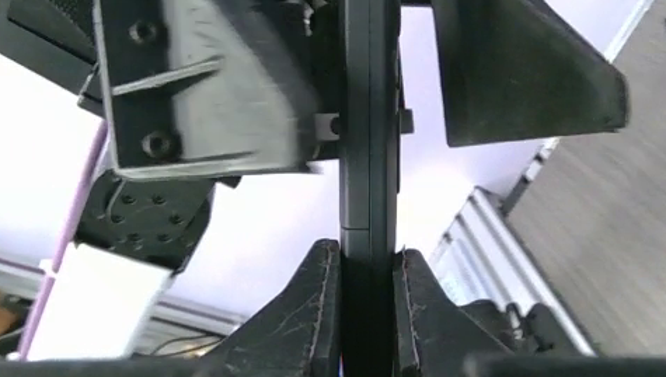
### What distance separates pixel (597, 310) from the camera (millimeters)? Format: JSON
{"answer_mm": 499}

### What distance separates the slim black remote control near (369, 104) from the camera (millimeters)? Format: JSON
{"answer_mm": 121}

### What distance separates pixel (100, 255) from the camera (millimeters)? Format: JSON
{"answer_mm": 312}

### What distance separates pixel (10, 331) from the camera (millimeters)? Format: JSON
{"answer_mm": 683}

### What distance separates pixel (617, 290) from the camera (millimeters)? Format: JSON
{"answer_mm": 485}

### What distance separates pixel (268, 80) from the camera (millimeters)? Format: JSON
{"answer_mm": 111}

